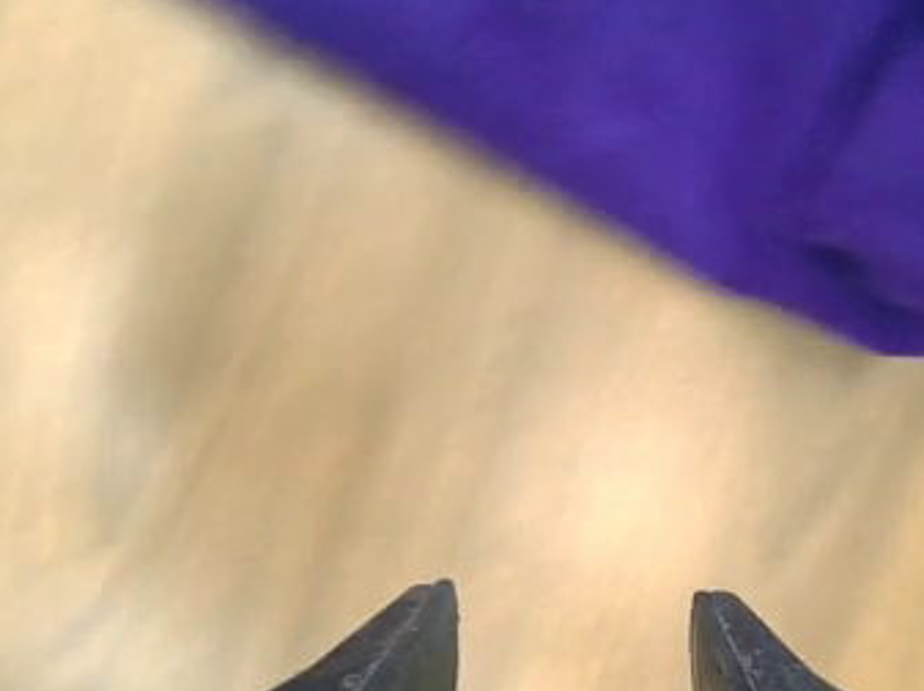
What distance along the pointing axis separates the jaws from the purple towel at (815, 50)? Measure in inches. 5.7 inches
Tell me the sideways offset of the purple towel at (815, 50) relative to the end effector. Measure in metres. Right by 0.051 metres
